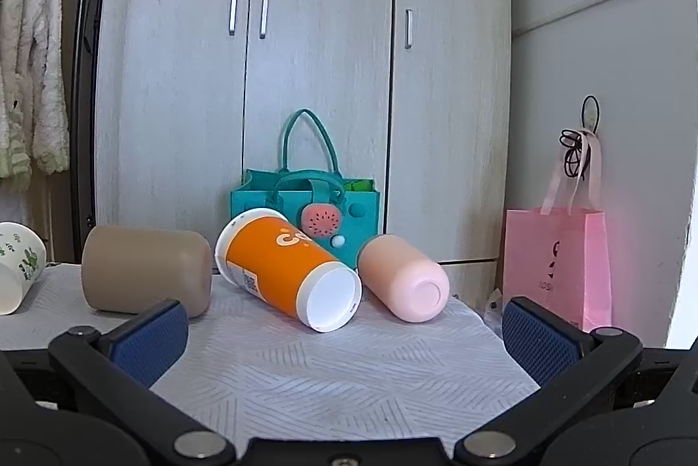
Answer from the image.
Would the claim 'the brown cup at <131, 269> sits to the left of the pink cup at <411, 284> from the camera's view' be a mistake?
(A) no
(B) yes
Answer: A
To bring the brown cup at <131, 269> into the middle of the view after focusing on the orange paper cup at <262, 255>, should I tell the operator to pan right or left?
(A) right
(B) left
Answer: B
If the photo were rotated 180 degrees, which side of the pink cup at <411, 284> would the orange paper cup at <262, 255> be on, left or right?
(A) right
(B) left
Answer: A
